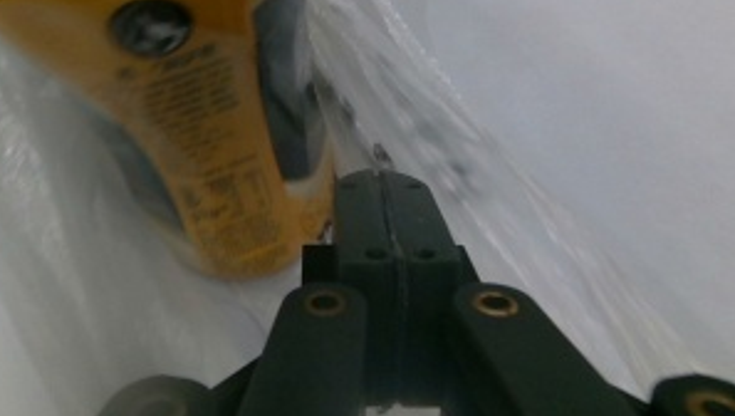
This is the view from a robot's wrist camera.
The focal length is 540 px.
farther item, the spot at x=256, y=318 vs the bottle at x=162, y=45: the spot at x=256, y=318
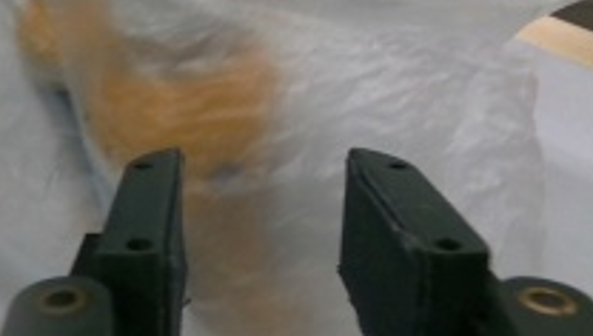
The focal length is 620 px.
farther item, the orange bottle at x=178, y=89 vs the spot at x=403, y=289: the orange bottle at x=178, y=89
